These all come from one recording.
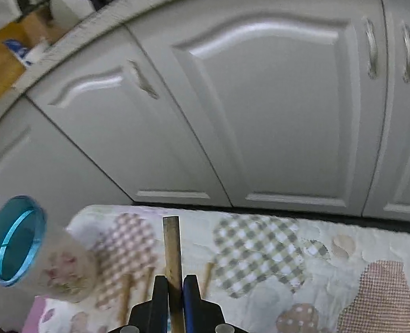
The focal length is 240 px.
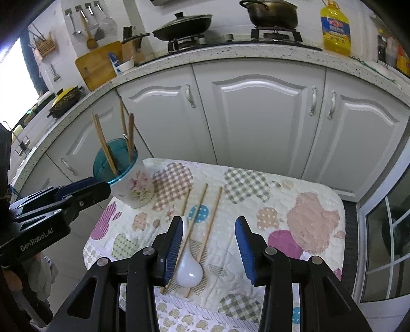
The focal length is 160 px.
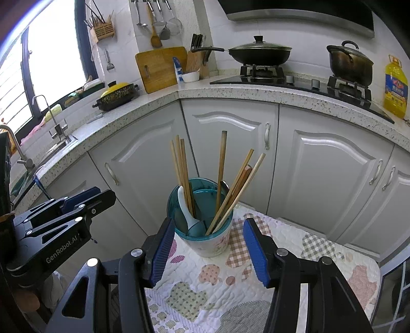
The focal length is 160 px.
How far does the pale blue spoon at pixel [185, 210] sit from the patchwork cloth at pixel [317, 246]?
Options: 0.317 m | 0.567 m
0.317 m
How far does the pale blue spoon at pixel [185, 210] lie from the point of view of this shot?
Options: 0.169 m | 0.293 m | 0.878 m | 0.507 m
0.293 m
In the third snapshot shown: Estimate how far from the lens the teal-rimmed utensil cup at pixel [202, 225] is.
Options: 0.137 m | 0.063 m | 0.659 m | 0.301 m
0.301 m
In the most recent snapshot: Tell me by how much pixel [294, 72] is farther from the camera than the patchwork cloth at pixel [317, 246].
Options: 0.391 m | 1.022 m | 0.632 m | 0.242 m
0.391 m
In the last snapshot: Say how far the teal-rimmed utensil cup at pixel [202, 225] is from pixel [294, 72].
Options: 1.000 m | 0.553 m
1.000 m
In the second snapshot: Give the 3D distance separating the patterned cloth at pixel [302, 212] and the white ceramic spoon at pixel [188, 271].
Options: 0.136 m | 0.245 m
0.245 m
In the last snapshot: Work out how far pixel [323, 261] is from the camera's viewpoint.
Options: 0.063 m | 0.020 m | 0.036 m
0.063 m
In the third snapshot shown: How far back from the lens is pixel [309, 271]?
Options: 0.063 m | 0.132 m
0.063 m
